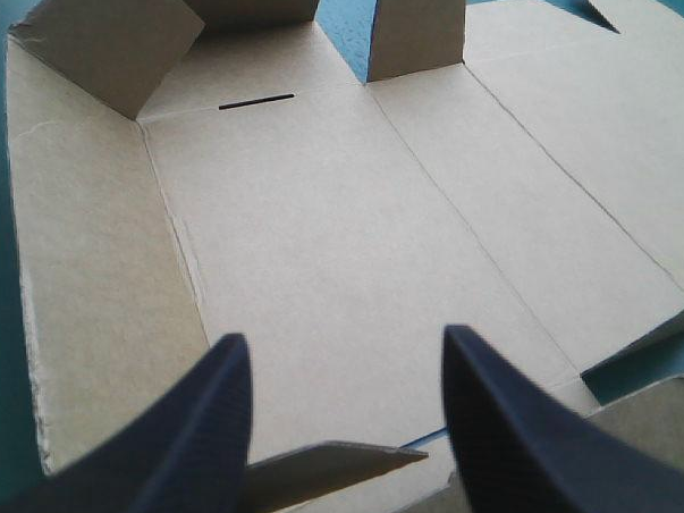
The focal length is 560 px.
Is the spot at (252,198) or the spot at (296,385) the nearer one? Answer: Checking the spot at (252,198) against the spot at (296,385), the one with less depth is the spot at (296,385).
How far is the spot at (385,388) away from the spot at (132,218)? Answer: The real-world distance between the spot at (385,388) and the spot at (132,218) is approximately 17.0 centimeters.
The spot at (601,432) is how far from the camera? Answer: The spot at (601,432) sits 7.9 centimeters from the camera.
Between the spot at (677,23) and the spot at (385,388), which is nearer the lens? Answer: Of the spot at (677,23) and the spot at (385,388), the one nearer the lens is the spot at (385,388).
